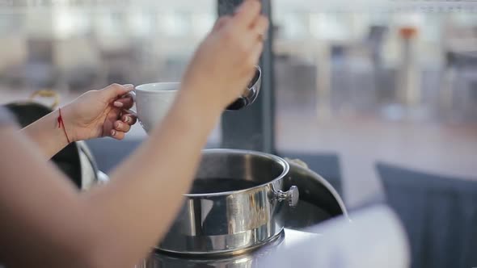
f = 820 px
Estimate how far from the lens the red string bracelet located at (62,124) is. Tell me briefly.
Approximately 145cm.
The stainless steel pot located at (232,204) — depth? Tell me briefly.
The depth is 136cm.
Which is closer to the camera if you compare the spot at pixel (48,128) and the spot at pixel (162,160)? Tell me briefly.
Going with the spot at pixel (162,160).
